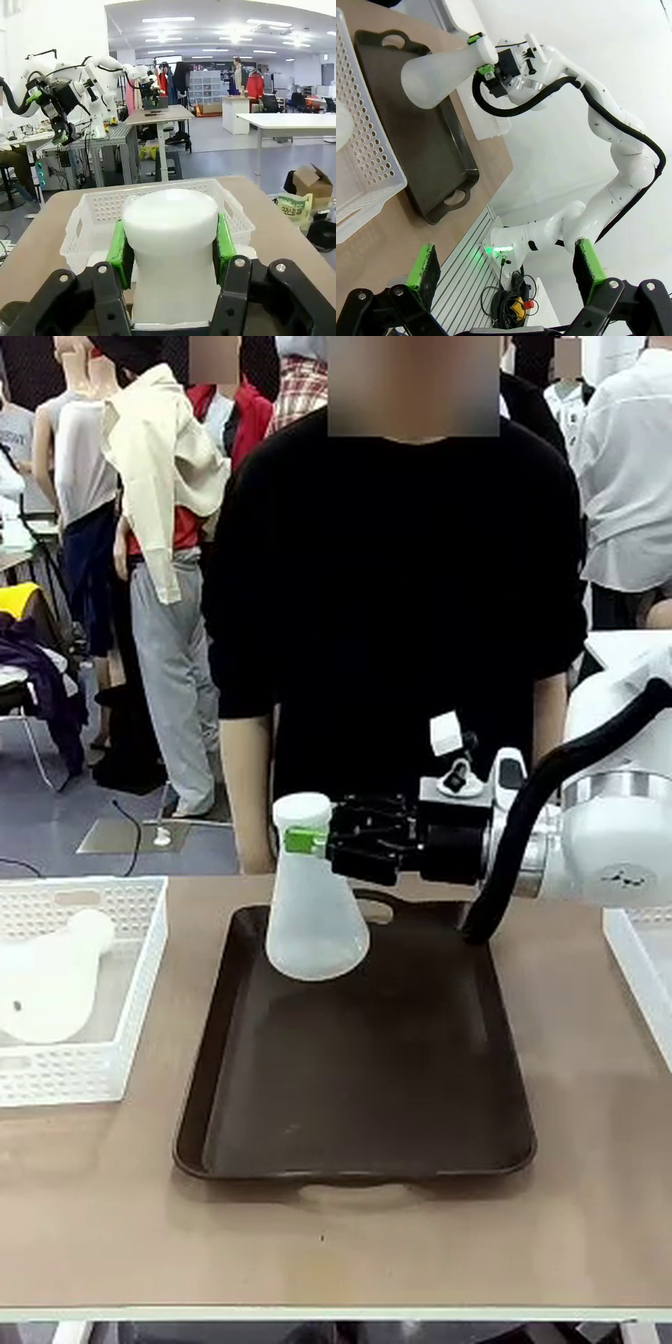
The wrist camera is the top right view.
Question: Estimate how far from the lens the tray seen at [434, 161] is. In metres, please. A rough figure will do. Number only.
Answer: 0.54

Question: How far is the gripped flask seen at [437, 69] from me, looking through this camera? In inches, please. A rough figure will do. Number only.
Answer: 17

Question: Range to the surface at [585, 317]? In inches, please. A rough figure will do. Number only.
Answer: 3

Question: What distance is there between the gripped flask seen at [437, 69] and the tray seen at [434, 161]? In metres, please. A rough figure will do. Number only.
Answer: 0.20

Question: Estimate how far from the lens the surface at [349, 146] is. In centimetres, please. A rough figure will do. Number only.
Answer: 32

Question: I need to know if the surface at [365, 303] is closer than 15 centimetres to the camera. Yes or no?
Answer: yes

